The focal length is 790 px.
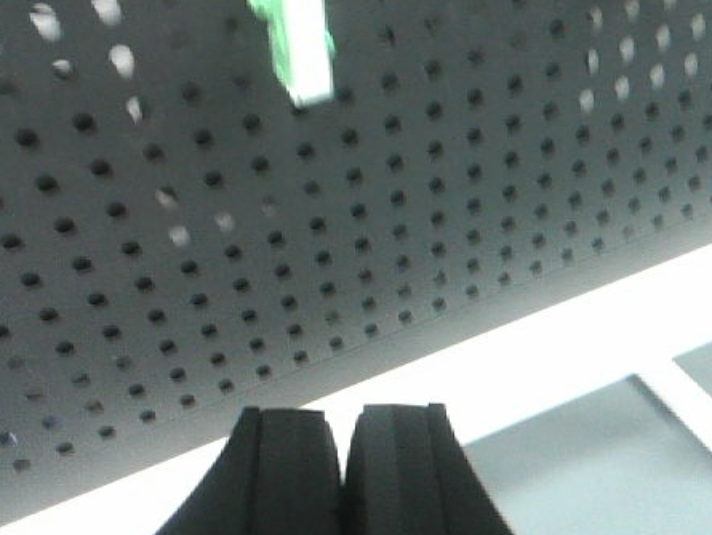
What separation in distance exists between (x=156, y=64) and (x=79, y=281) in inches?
2.99

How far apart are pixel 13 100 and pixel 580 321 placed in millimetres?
257

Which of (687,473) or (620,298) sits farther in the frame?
(687,473)

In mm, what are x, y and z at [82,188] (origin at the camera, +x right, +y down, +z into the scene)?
(-82, -24, 235)

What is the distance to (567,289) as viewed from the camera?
1.188 feet

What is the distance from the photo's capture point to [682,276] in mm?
379

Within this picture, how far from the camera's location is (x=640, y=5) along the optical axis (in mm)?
281

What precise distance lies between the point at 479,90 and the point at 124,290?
139 millimetres

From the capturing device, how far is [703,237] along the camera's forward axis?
0.382 metres

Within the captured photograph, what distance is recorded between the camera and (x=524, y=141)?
29.5 centimetres

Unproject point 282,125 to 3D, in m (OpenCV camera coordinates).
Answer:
(-0.023, -0.045, 0.250)

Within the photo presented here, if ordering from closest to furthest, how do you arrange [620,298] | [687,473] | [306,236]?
[306,236], [620,298], [687,473]

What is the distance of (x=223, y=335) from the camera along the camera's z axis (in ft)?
0.956

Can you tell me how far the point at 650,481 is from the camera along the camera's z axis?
48.45 inches

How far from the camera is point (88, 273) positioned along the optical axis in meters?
0.253

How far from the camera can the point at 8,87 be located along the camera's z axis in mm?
212

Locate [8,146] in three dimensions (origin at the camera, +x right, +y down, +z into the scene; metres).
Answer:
(-0.097, -0.034, 0.219)

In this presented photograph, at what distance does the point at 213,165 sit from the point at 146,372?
0.284ft

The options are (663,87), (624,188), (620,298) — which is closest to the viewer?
(663,87)

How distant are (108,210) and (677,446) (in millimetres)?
1224

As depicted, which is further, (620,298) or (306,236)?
(620,298)

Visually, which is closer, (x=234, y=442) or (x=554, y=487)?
(x=234, y=442)

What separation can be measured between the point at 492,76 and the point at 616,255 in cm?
13.0
